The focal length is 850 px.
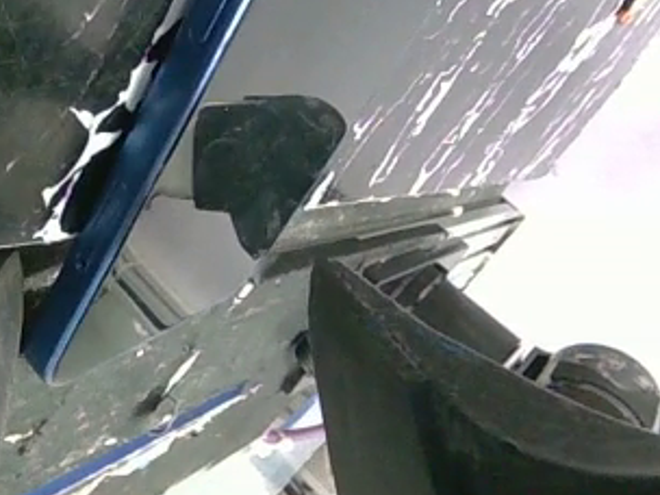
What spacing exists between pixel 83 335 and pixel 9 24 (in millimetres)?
74

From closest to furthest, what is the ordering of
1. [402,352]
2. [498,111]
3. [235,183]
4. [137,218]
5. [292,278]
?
[402,352], [137,218], [235,183], [292,278], [498,111]

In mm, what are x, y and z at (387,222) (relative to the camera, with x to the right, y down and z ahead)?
(23, -11, 374)

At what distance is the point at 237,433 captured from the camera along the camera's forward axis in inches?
15.21

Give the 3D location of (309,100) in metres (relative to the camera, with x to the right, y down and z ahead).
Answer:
(-0.004, -0.029, 0.166)

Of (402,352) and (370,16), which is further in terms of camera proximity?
(370,16)

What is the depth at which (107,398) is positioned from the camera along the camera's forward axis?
22.0 cm

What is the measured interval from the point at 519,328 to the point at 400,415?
2.201 feet

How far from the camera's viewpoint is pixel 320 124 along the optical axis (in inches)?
7.11

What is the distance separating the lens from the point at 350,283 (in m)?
0.131

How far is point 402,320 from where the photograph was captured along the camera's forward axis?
4.63 inches

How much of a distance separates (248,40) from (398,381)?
0.057 m

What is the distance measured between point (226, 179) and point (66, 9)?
0.204 feet

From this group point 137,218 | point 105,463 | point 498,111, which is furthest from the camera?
point 498,111

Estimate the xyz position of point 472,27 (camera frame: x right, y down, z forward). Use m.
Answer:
(0.039, -0.061, 0.240)

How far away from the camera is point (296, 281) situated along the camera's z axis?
0.300 meters

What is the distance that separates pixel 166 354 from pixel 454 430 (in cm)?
16.5

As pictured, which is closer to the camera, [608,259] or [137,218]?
[137,218]

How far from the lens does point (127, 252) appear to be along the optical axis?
0.141m

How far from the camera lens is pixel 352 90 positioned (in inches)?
7.27

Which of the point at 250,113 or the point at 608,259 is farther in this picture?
the point at 608,259

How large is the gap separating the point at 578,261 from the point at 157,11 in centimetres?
64.9

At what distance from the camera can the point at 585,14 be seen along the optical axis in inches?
14.33
